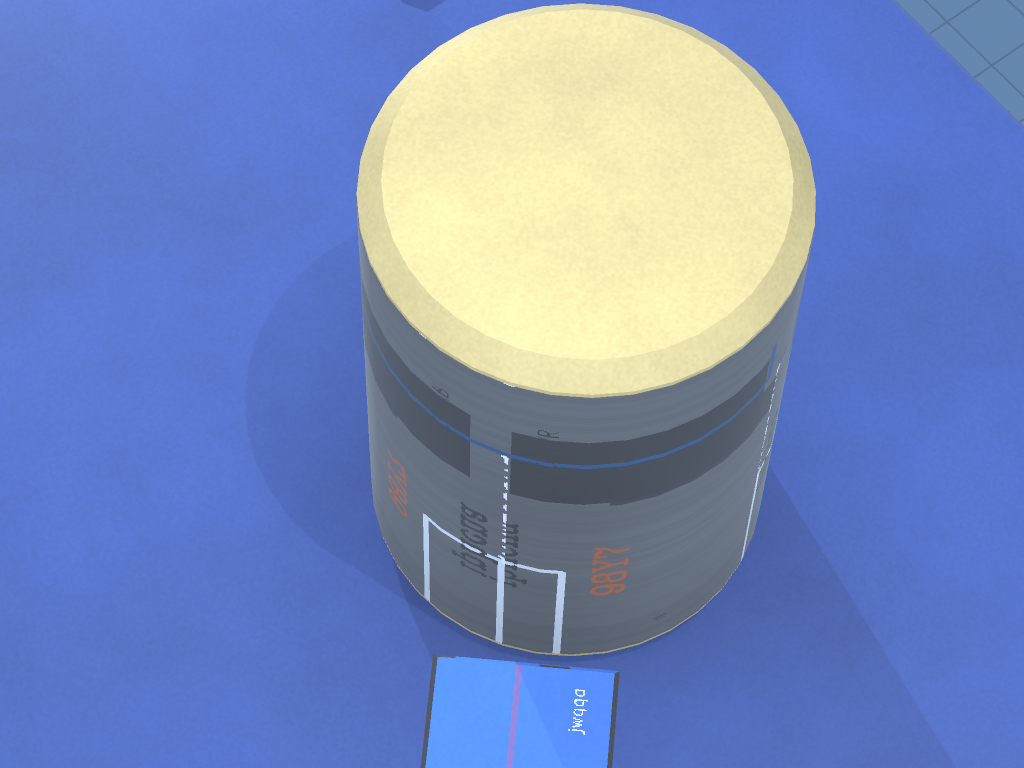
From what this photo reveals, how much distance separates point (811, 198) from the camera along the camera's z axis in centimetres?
49.8

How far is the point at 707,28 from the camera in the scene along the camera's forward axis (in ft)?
2.111

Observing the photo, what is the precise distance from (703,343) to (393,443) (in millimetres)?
74

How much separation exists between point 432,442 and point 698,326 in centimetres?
5.7

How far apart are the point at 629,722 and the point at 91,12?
19.1cm

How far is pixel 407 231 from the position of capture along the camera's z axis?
0.490 metres

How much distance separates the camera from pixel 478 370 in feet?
1.587

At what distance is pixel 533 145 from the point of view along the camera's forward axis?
0.499m

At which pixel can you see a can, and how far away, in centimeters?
[577,320], 48.3 centimeters

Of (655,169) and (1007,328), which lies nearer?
(655,169)

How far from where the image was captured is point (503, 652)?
0.576 meters

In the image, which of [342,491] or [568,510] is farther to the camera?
[342,491]

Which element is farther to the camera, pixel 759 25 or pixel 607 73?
pixel 759 25

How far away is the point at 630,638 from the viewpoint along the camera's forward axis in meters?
0.569

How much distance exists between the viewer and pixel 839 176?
2.056 ft

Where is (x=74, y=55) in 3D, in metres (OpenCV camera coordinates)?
(-0.090, -0.068, 0.638)

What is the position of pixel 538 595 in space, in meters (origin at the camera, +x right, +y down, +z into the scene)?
(0.005, 0.037, 0.549)

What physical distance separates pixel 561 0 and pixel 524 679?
20.3cm
